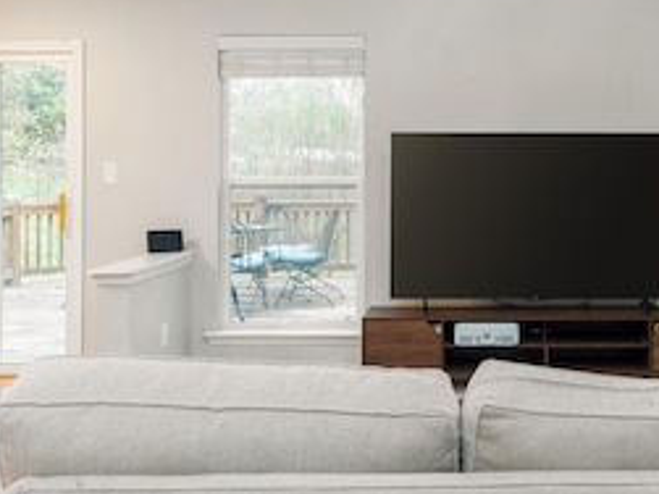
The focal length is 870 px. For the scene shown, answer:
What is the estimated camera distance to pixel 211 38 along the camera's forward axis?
4.94 metres

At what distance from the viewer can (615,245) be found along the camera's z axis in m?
4.56

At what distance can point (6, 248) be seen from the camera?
208 inches

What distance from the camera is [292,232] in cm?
512

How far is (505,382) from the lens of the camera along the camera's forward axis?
4.74 feet

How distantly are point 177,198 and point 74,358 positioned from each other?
359 cm

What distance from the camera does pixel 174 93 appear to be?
4984 millimetres

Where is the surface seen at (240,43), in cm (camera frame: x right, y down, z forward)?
(-50, -117, 492)

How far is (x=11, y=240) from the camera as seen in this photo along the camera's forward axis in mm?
5284

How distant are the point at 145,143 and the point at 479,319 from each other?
2.12m

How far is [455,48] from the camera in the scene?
4771 millimetres

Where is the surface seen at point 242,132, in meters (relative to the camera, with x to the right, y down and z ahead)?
(-0.50, -0.68, 5.09)

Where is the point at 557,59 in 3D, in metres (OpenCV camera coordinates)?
(1.28, -1.05, 4.72)

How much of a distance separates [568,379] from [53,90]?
4.33 m

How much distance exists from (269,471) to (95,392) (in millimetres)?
297

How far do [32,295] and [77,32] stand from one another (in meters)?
1.57

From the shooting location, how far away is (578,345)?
4.46 metres

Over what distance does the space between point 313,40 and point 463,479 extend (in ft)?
12.7
